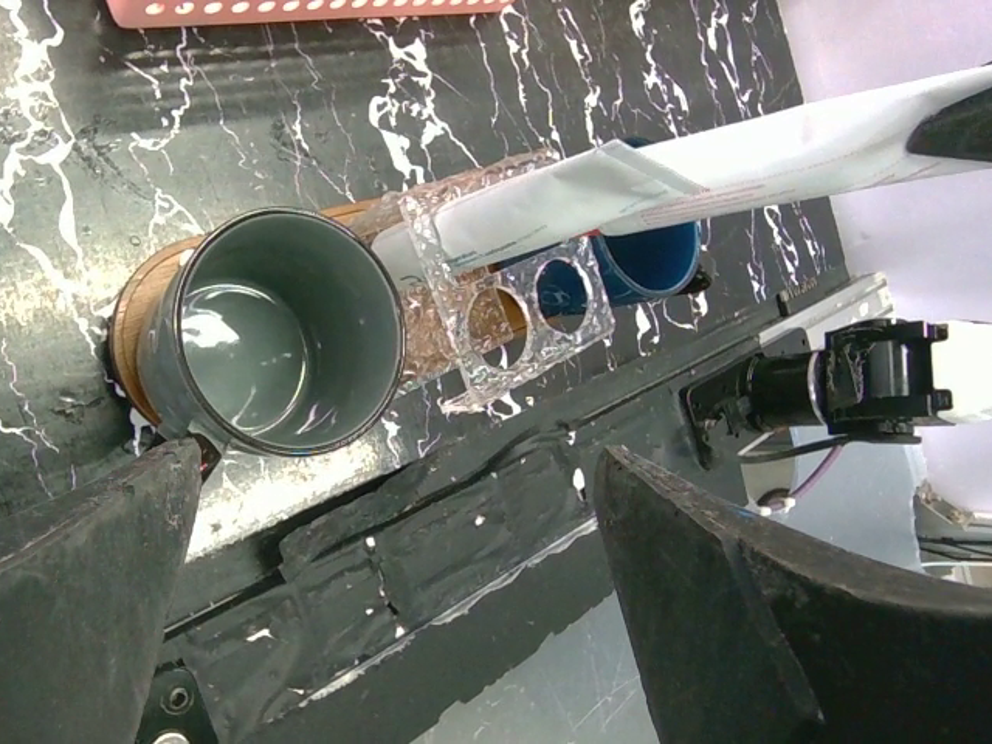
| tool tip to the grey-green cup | 182 mm |
